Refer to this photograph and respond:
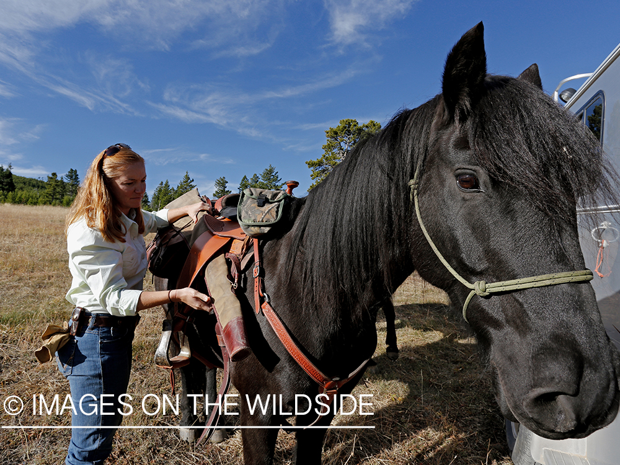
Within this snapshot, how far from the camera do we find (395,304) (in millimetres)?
6932

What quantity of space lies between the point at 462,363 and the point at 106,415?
4263 mm

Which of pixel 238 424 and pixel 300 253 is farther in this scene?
pixel 238 424

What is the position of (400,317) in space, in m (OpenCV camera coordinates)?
(1.75, 1.65, 6.25)

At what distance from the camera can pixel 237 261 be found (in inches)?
74.8

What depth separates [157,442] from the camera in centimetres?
275

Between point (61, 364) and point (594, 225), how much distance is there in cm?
279

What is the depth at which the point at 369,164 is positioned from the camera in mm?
1575

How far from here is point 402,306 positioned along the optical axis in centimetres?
679

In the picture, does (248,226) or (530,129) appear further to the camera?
(248,226)

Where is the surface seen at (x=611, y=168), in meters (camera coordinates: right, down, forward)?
(1.28, -0.27, 1.38)

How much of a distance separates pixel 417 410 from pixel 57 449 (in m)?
3.32

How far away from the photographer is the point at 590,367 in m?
0.99

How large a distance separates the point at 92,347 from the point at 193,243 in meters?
0.86

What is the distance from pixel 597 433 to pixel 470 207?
1981mm

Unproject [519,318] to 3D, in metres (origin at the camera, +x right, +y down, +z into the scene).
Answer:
(0.73, 0.30, 1.12)

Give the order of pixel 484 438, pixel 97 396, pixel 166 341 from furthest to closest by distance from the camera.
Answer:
pixel 484 438
pixel 166 341
pixel 97 396

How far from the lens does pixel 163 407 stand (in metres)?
3.14

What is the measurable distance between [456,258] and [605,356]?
0.52m

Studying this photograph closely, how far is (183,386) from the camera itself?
3.24 meters

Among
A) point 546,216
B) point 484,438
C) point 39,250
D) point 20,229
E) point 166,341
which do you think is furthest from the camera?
point 20,229

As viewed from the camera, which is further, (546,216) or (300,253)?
(300,253)

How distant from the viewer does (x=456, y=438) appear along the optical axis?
3.03 m
